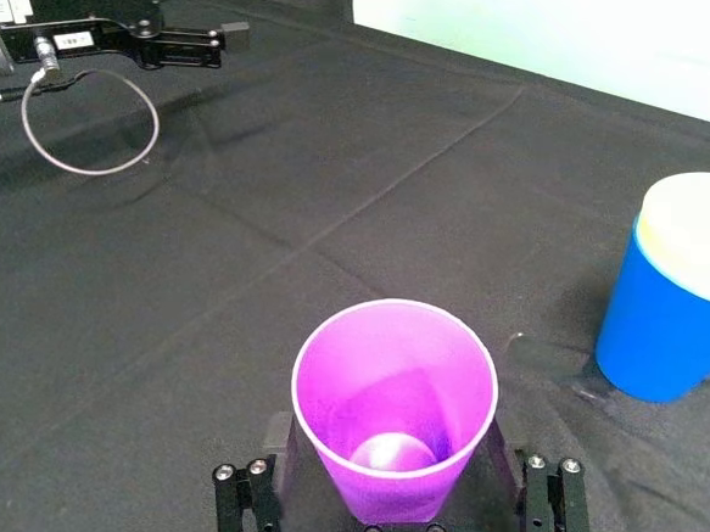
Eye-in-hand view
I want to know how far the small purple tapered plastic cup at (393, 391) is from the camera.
20.0 cm.
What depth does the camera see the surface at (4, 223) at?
35.4 cm.
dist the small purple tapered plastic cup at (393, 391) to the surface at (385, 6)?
89.8 cm.
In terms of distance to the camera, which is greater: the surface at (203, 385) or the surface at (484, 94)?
The surface at (484, 94).
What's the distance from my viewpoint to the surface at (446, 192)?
35.3 cm.
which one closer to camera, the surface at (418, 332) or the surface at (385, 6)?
The surface at (418, 332).
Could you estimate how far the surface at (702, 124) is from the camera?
40.1 cm.
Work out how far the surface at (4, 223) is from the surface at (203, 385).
23.1 cm.
